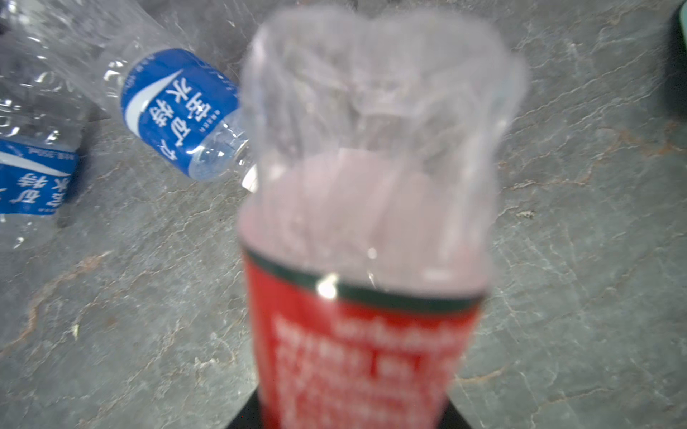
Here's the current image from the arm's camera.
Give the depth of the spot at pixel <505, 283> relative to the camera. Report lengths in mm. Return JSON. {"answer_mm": 166}
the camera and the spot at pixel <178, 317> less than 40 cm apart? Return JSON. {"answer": true}
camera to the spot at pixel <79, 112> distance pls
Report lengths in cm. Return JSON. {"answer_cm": 20.3}
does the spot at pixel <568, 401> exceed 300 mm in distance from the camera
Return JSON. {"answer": false}
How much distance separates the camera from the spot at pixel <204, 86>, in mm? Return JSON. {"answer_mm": 130}
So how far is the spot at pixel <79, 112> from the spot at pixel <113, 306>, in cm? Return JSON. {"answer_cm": 15.5}
